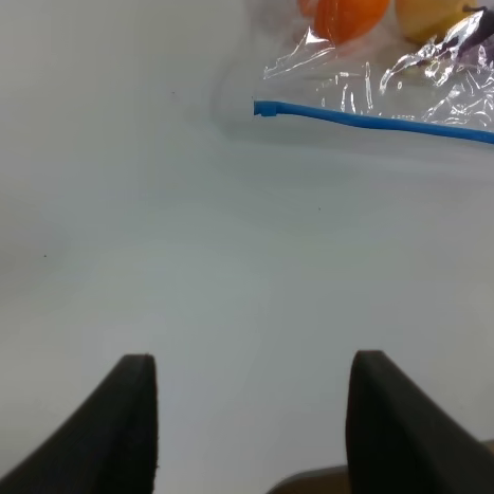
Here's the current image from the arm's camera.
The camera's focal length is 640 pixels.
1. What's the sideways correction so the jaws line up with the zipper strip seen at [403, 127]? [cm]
12.9 right
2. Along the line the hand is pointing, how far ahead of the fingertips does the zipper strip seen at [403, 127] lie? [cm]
40.4
